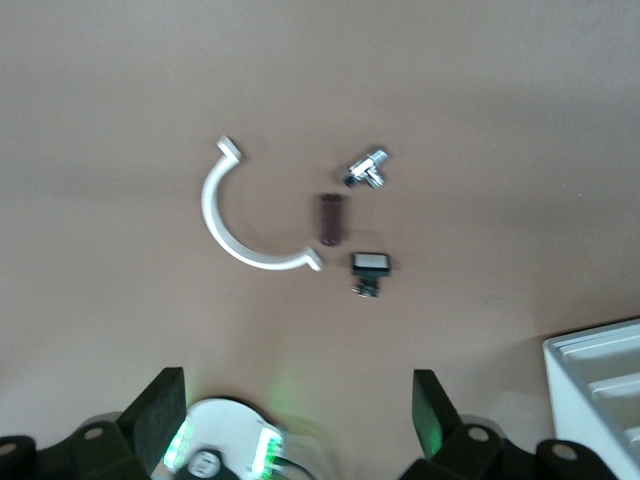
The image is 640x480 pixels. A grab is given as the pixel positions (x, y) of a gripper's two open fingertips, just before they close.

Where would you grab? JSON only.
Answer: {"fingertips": [[224, 253], [250, 236]]}

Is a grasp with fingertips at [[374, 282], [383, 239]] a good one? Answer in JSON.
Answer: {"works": true}

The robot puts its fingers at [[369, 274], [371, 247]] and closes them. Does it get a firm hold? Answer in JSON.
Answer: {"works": true}

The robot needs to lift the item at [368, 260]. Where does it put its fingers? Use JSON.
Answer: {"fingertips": [[369, 281], [374, 239]]}

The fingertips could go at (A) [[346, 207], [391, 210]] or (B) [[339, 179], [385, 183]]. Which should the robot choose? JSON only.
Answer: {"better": "B", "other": "misses"}

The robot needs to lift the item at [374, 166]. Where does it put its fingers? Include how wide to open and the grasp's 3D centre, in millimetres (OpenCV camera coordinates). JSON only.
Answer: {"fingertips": [[352, 192], [381, 138]], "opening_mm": 73, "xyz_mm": [51, -93, 462]}

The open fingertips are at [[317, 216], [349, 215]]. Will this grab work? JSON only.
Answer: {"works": true}

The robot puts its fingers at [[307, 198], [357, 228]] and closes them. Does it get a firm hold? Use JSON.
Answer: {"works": true}

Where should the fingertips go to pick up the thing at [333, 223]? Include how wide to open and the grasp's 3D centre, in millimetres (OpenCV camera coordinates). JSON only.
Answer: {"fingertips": [[314, 217], [351, 219]], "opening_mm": 46, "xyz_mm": [13, -33, 495]}

